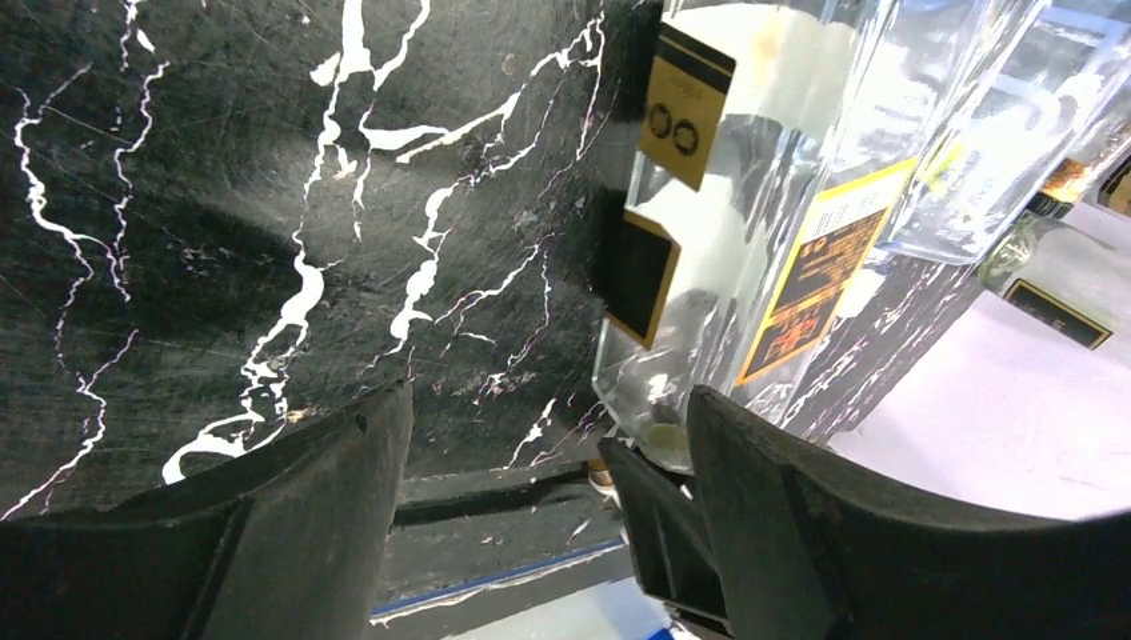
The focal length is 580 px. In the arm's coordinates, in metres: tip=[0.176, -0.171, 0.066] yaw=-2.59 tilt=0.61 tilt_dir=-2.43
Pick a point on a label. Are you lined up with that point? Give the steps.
Label: pixel (692, 70)
Where the gripper would land if lowered vertically: (450, 282)
Offset right in the image ≈ 0.064 m
Offset up in the image ≈ 0.060 m
Image right, in the arm's axes = (cos(yaw), sin(yaw)) = (cos(-2.59), sin(-2.59)) = (-0.852, -0.524)
Image up, in the arm's axes = (-sin(yaw), cos(yaw)) = (0.524, -0.852)
Move = offset right × image right + offset up × image up = 0.064 × (-0.852, -0.524) + 0.060 × (0.524, -0.852) = (-0.023, -0.085) m
Goal = tip + move = (0.176, -0.171) + (-0.023, -0.085) = (0.153, -0.256) m
Distance to move = √((-0.023)² + (-0.085)²) = 0.088 m
Lined up (within 0.02 m)? 0.088 ≥ 0.02, so no
